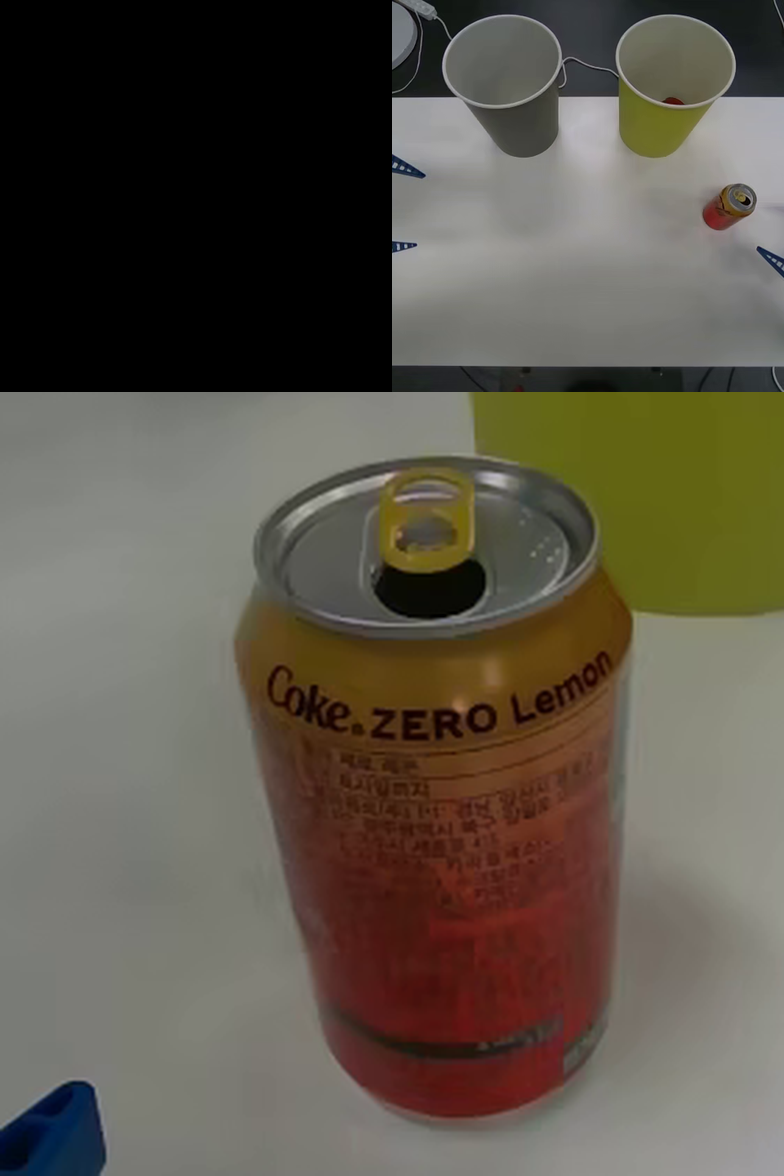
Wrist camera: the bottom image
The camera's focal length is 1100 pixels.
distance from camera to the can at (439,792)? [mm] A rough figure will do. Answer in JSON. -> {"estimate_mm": 169}
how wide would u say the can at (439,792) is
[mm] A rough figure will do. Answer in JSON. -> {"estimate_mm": 62}
